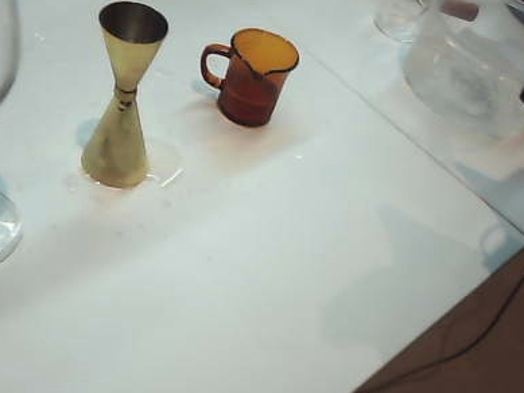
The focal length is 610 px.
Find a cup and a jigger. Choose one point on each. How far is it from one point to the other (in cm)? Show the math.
Cup: at (260, 54), depth ≈ 51.0 cm
Jigger: at (135, 27), depth ≈ 38.4 cm
Offset in the image plane ≈ 9.2 cm
Depth offset = 51.0 − 38.4 = 12.6 cm
Straight-line distance = √(offset in the image plane² + depth offset²) = √(9.2² + 12.6²) = 15.6 cm
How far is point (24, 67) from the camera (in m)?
0.511
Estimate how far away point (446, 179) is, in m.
0.554
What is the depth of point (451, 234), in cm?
51.0
